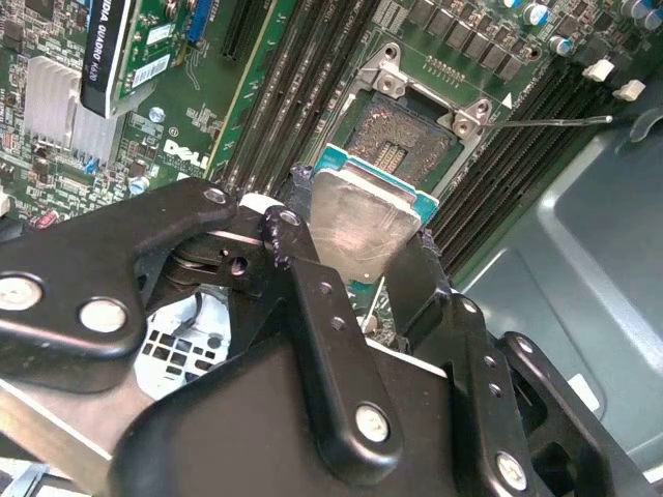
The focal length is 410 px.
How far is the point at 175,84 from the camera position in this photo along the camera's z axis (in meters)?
0.21

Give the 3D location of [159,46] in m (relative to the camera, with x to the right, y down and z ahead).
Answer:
(-0.065, -0.077, 0.156)

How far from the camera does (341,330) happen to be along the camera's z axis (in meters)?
0.08

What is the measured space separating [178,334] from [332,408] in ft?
0.95

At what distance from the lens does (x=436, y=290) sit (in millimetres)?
123

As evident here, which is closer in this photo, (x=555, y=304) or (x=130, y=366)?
(x=130, y=366)

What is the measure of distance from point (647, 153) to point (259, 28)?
192 millimetres

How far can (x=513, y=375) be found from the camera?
0.11 metres

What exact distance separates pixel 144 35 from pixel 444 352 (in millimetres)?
139

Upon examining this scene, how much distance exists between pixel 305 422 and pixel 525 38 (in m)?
0.20

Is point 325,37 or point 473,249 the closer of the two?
point 325,37

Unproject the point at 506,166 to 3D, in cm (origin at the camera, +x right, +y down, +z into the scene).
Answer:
(9.7, -4.4, 22.4)

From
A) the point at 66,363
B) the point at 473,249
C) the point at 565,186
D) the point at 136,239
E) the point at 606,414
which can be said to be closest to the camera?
the point at 66,363

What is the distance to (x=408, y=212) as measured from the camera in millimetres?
143

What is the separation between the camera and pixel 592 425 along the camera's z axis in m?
0.09

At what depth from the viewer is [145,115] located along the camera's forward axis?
0.710ft

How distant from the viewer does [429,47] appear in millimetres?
195
